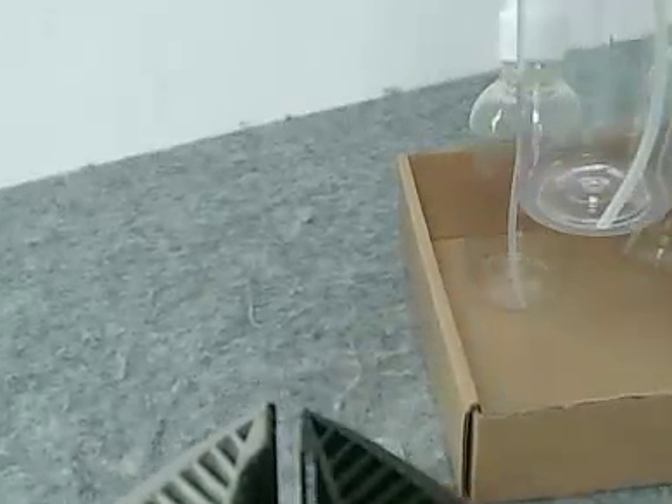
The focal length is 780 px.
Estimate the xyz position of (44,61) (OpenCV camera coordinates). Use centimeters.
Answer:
(-14.7, -9.6, 40.4)

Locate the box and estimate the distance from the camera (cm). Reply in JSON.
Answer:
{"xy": [621, 428], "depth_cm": 21.3}

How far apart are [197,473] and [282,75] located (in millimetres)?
358

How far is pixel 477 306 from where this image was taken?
0.307m

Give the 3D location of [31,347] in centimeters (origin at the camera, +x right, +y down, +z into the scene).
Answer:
(-12.3, 3.9, 31.7)

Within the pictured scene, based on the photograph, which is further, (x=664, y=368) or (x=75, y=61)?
(x=75, y=61)

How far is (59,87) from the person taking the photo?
41.3 cm

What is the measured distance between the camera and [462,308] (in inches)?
12.13

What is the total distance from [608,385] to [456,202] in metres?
0.102

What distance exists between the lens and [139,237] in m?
0.367

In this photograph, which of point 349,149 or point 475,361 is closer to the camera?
point 475,361

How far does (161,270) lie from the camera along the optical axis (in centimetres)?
34.6

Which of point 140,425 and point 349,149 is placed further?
point 349,149

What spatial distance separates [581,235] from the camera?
1.086ft

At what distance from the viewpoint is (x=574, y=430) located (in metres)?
0.212

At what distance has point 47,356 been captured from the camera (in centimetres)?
31.3

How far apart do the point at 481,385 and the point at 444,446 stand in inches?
1.17

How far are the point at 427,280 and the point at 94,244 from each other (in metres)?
0.179
